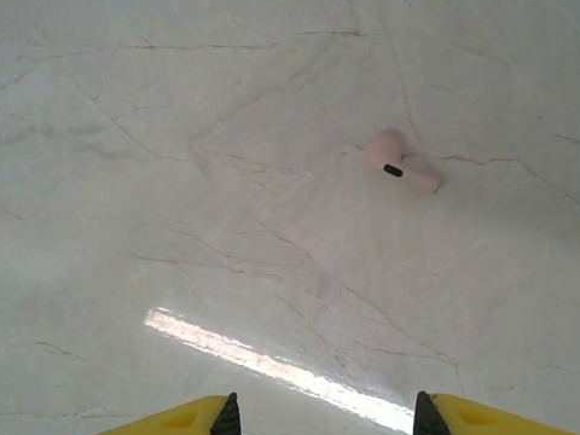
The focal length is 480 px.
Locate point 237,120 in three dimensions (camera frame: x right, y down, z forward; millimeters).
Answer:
(-23, -43, 216)

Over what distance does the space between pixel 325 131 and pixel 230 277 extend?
0.258 ft

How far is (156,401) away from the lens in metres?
0.234

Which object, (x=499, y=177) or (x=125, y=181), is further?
(x=125, y=181)

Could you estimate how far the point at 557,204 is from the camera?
17.6 cm

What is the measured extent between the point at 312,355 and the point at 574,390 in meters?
0.107

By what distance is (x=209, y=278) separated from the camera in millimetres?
222

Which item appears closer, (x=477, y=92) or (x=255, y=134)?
(x=477, y=92)

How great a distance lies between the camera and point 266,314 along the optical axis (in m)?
0.214

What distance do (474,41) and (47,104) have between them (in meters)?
0.203

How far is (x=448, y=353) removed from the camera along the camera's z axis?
0.624 feet

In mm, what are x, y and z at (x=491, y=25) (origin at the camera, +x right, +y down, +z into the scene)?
(78, -74, 182)

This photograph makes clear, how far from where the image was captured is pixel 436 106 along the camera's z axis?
189 millimetres

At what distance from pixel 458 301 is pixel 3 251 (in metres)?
0.233

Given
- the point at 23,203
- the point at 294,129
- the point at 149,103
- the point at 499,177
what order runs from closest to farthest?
the point at 499,177
the point at 294,129
the point at 149,103
the point at 23,203

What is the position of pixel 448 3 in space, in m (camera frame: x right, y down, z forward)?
(0.063, -0.084, 0.187)

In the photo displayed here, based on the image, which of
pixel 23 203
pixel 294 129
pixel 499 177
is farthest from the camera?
pixel 23 203

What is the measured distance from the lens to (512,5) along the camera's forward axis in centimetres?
17.9

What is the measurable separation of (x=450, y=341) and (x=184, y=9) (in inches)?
7.37

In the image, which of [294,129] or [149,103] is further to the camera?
[149,103]

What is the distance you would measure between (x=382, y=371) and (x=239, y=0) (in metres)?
0.173

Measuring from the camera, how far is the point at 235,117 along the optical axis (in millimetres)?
216

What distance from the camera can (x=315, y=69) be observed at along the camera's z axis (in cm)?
20.4
